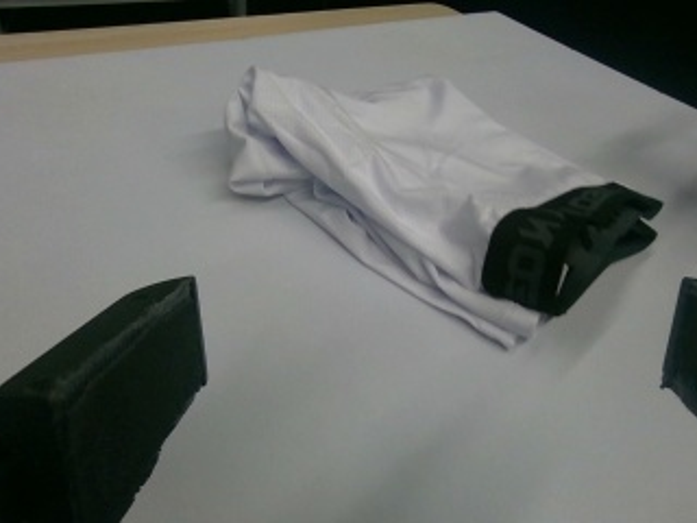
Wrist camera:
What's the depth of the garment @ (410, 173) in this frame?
28.7 centimeters
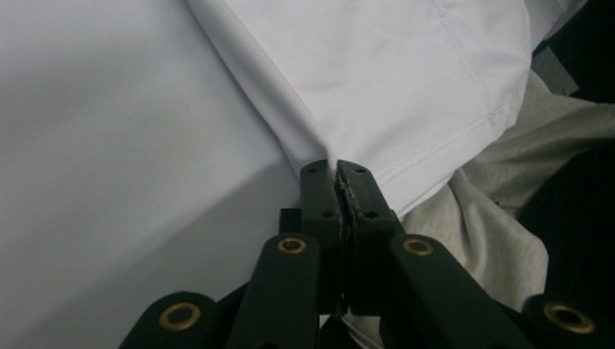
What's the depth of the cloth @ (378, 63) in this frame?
14.3 centimeters
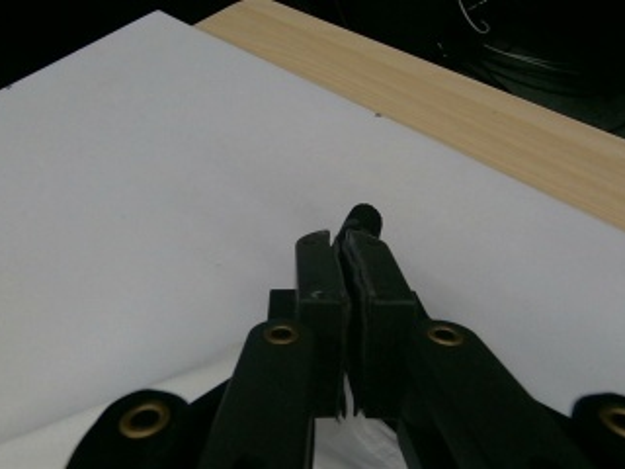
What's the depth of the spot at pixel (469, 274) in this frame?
18.1 centimeters
